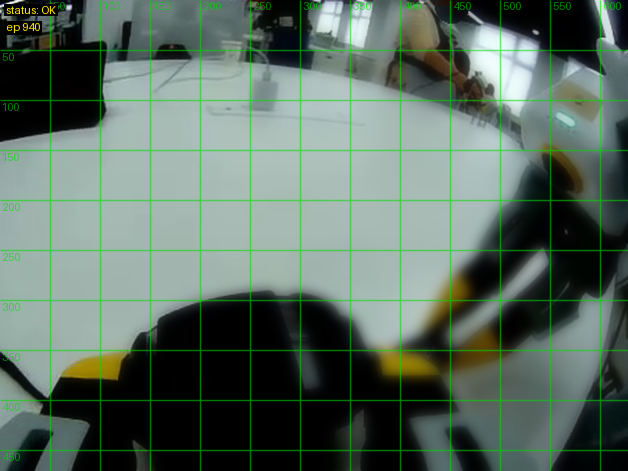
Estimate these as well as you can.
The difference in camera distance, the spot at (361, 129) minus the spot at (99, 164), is 28 centimetres.
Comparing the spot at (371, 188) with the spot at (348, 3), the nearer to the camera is the spot at (371, 188).
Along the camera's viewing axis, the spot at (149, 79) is 53 centimetres out.
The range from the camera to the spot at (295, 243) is 24 centimetres.
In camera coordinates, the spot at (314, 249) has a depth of 24 centimetres.
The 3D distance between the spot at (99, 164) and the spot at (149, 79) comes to 42 centimetres.
